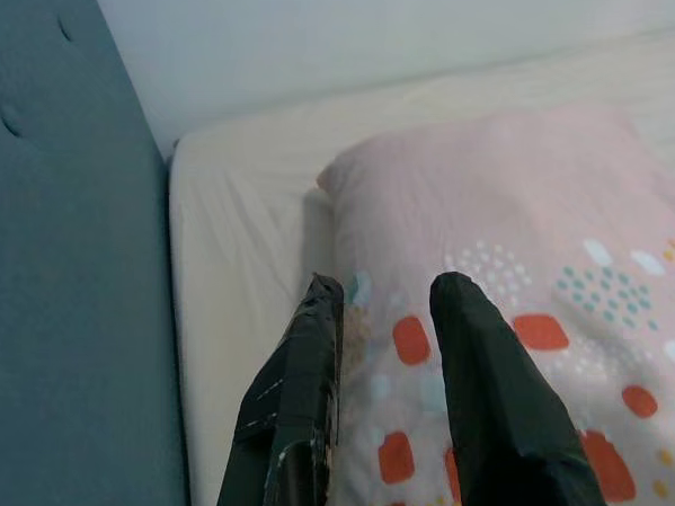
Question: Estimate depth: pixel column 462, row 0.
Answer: Roughly 0.807 m.

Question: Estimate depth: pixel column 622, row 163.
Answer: Roughly 0.409 m.

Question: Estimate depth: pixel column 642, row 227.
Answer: Roughly 0.360 m.

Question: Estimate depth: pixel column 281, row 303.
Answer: Roughly 0.540 m.

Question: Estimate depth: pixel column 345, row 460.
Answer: Roughly 0.303 m.

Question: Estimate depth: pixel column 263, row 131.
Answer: Roughly 0.793 m.

